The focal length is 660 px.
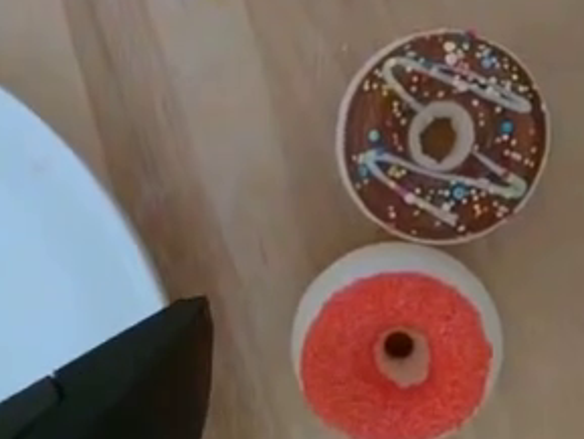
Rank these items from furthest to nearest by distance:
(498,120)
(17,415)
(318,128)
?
(318,128) > (498,120) > (17,415)

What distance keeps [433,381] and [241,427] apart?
5.9 centimetres

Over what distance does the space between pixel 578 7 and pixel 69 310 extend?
15.0 centimetres

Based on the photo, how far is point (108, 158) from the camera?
0.573 feet

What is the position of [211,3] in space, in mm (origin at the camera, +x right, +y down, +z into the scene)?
(-20, -55, 165)

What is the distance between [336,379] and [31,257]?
0.284 feet

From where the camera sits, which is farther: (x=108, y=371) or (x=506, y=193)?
(x=506, y=193)

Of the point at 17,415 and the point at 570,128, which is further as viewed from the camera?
the point at 570,128

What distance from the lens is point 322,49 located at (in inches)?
6.39

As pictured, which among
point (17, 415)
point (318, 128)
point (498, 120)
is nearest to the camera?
point (17, 415)

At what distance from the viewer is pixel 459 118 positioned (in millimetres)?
143

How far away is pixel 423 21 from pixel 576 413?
0.107 metres

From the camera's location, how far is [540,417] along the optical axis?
167 mm

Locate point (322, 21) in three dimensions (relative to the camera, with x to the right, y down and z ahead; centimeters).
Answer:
(0.8, -4.9, 16.1)

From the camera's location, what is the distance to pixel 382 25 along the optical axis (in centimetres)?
15.9

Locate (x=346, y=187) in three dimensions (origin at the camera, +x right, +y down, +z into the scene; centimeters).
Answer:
(1.3, -0.8, 15.4)

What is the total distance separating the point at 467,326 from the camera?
145 mm

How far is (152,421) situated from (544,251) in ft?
0.374

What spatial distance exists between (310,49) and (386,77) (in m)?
0.028

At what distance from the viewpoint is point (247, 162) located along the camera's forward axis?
0.169m

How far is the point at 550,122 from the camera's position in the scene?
6.16 inches

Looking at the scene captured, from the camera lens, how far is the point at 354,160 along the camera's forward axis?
149mm

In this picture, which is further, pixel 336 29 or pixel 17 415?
pixel 336 29
